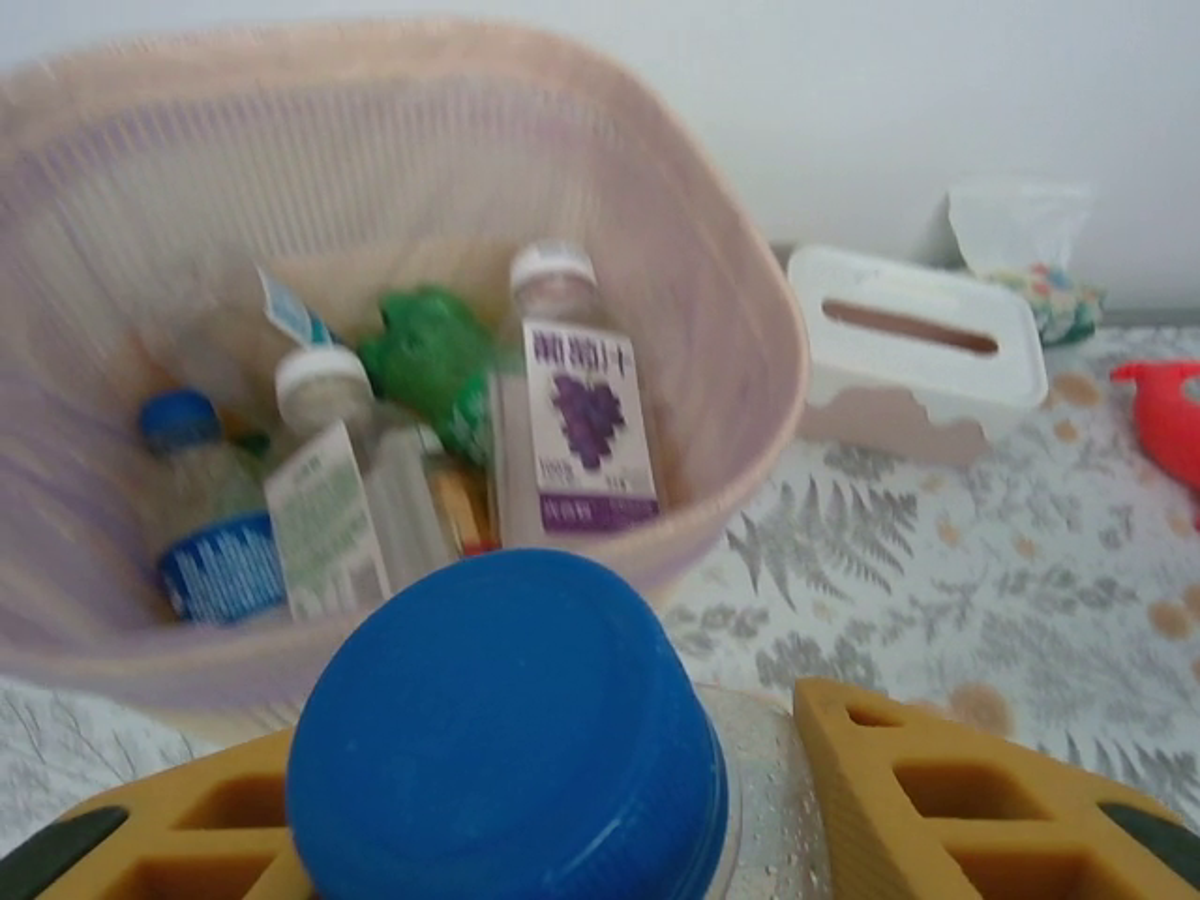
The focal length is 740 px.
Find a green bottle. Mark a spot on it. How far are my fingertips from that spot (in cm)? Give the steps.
Where the fingertips would meet: pixel (606, 725), depth ≈ 9.3 cm
Green bottle: pixel (432, 357), depth ≈ 36.0 cm
Ahead = object depth − fingertip depth = 36.0 − 9.3 = 26.7 cm
Right of the fingertips ≈ -8.0 cm
Down from the fingertips ≈ -8.0 cm
Total distance = √(ahead² + right² + down²) = √(26.7² + (-8.0)² + (-8.0)²) = 29.0 cm
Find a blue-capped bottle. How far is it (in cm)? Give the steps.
Position in the image: (207, 516)
Edge pixels: (147, 521), (260, 492)
Size in pixels = √((260 − 147)² + (521 − 492)²) = 117 px
Real size ≈ 4.6 cm
Distance = focal length × real size ÷ size in pixels = 740 × 4.6 ÷ 117 = 29.1 cm
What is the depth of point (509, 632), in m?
0.063
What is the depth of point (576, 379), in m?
0.304
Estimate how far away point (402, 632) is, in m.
0.065
